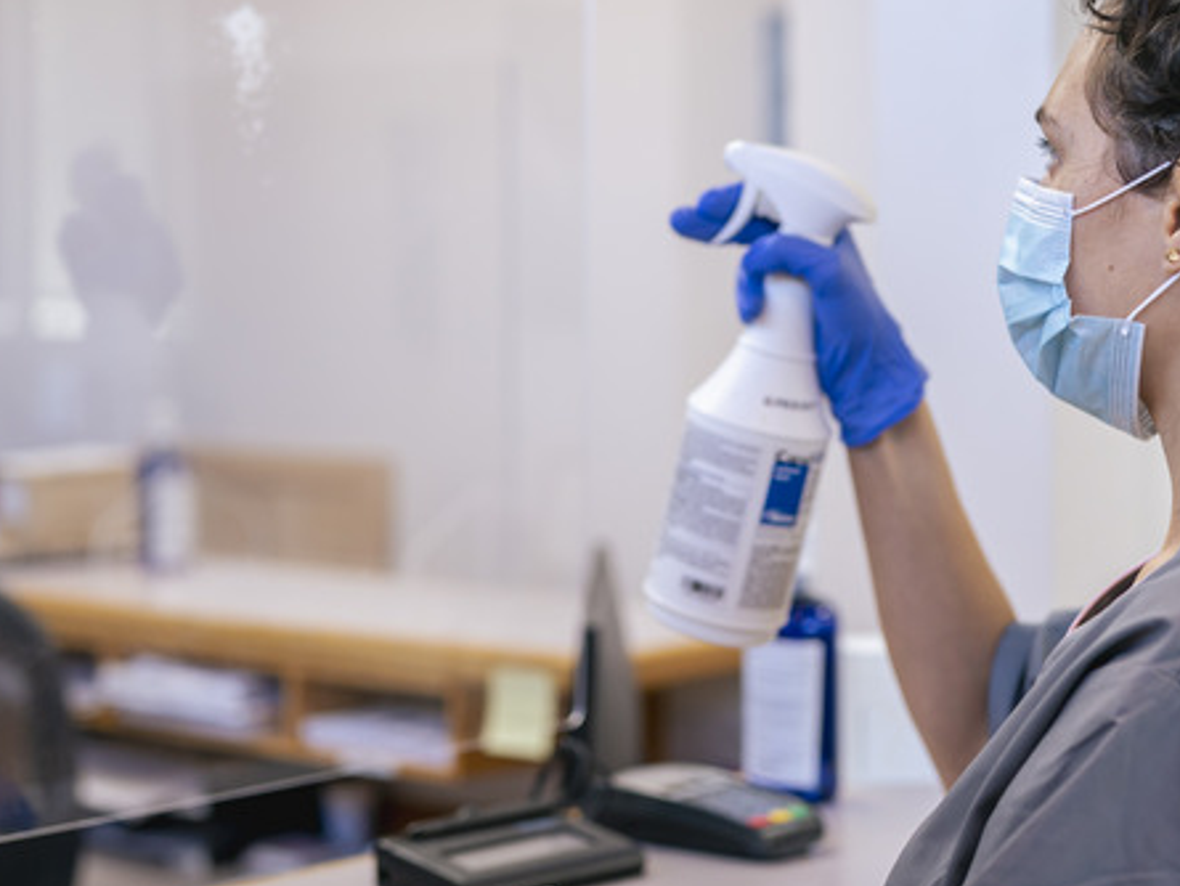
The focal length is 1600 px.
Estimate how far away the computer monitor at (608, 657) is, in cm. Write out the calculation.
Opposite edges: (602, 541), (602, 775)
Physical span ~ 21.2 cm
Apparent span = 775 - 541 = 234 px
Depth = focal length * physical span / apparent span = 1600 * 21.2 / 234 = 145.0 cm
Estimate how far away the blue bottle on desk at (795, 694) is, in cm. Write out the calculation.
Opposite edges: (797, 584), (797, 796)
Physical span ~ 18.4 cm
Apparent span = 796 - 584 = 212 px
Depth = focal length * physical span / apparent span = 1600 * 18.4 / 212 = 138.9 cm
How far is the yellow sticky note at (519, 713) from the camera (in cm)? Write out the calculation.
Opposite edges: (518, 666), (518, 761)
Physical span ~ 11.9 cm
Apparent span = 761 - 666 = 95 px
Depth = focal length * physical span / apparent span = 1600 * 11.9 / 95 = 200.4 cm
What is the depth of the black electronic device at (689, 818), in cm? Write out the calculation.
Opposite edges: (592, 791), (823, 833)
Physical span ~ 18.4 cm
Apparent span = sqrt((823 - 592)**2 + (833 - 791)**2) = 235 px
Depth = focal length * physical span / apparent span = 1600 * 18.4 / 235 = 125.3 cm
